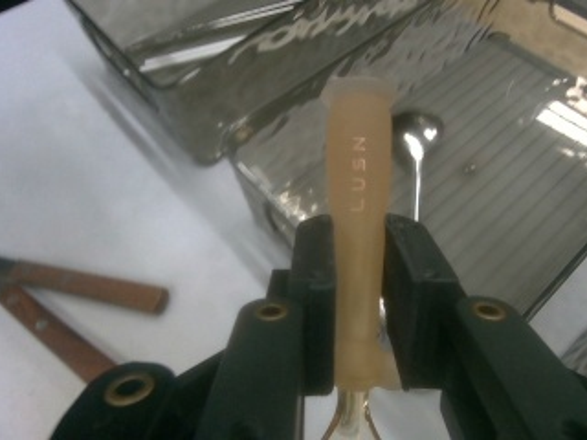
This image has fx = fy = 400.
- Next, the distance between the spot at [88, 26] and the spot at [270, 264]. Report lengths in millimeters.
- 187 millimeters.
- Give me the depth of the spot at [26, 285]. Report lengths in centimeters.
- 24.9 centimeters.
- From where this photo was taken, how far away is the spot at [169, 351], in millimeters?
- 228 millimeters.
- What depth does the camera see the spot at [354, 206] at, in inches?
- 3.2 inches.
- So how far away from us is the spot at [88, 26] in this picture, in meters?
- 0.257 meters.
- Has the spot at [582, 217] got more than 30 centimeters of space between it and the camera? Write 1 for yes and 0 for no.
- 0
